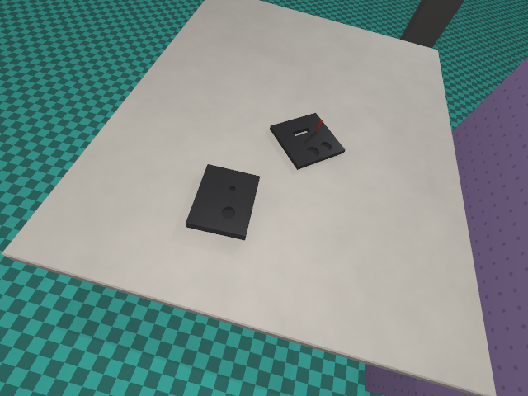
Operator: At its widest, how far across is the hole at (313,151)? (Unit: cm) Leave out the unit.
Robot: 2.3
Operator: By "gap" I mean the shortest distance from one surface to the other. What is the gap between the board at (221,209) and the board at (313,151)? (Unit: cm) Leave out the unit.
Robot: 7.1
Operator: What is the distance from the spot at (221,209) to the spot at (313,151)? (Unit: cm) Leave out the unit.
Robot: 20.2
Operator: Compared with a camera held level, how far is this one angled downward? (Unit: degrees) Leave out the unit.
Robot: 59
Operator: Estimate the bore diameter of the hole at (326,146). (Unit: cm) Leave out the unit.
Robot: 2.1
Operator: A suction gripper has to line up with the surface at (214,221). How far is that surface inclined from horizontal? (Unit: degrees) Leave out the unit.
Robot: 0
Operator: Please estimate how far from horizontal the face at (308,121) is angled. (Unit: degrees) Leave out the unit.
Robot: 0
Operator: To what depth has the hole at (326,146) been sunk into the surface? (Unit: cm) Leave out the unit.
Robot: 0.4
